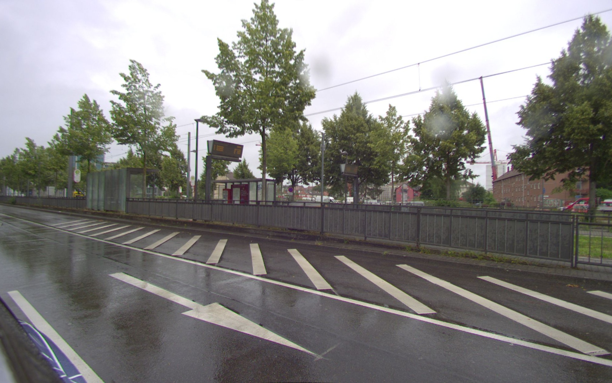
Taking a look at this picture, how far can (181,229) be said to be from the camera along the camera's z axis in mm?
13314

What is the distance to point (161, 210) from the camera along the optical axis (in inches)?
619

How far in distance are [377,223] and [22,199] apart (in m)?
47.4

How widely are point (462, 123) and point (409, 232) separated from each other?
2442 cm

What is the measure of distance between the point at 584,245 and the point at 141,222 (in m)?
17.2

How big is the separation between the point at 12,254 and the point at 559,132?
3101 cm

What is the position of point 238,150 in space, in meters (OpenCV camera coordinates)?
(-2.88, -1.79, 14.67)

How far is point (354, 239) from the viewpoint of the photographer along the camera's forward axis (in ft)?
28.4

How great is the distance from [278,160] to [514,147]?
1975cm

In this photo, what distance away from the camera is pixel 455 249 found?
23.9 feet

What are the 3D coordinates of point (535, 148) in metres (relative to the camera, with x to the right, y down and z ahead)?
(18.57, -3.25, 25.28)

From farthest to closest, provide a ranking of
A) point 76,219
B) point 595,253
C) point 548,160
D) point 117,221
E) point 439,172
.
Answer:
point 439,172, point 548,160, point 76,219, point 117,221, point 595,253

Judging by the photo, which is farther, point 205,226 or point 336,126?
point 336,126

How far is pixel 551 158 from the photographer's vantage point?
25975 millimetres

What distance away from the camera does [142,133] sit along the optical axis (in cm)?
1751

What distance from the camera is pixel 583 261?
221 inches

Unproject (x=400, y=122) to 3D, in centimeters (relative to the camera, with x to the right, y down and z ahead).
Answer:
(630, -422, 2017)

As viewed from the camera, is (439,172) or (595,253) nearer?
(595,253)

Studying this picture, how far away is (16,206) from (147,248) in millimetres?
44598

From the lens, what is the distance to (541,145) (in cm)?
2543

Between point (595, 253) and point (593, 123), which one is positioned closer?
point (595, 253)

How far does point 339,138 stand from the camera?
3389 centimetres

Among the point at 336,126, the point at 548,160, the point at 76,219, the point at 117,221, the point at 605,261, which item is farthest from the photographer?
the point at 336,126
